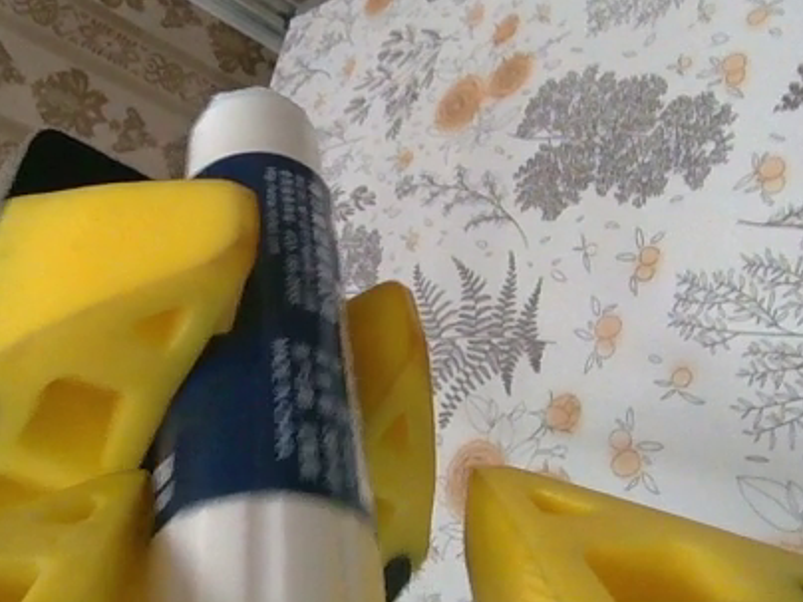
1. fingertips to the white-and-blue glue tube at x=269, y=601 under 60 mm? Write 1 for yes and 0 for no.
1
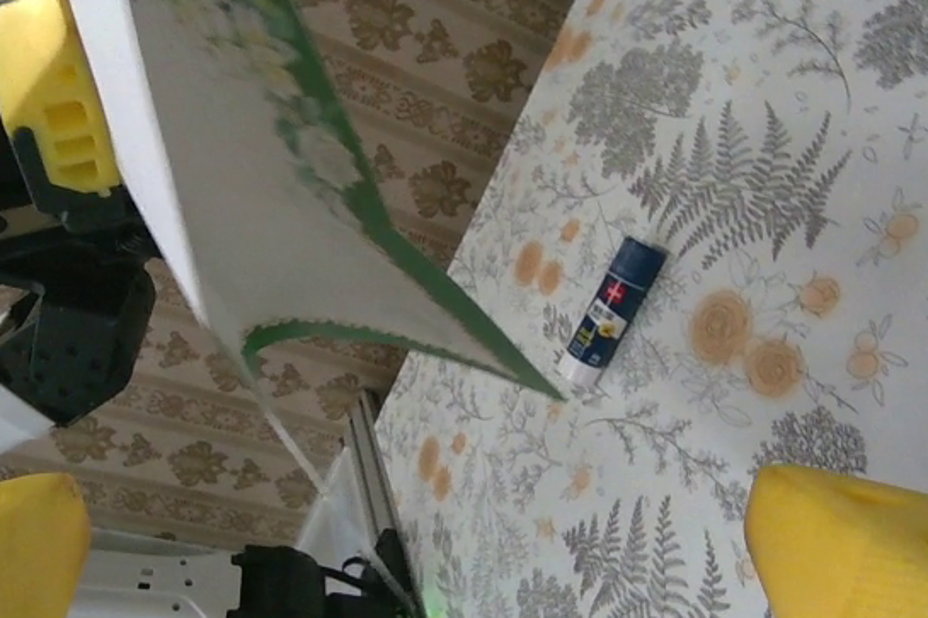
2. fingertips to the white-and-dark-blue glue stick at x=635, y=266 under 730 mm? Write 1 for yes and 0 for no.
1
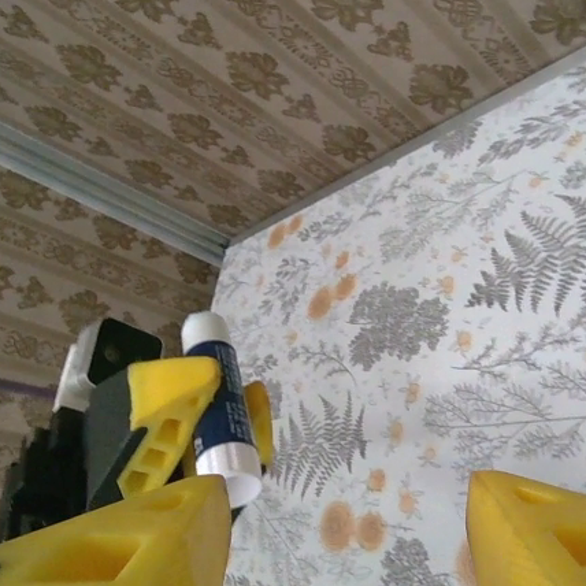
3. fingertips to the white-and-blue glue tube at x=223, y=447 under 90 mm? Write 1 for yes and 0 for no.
0
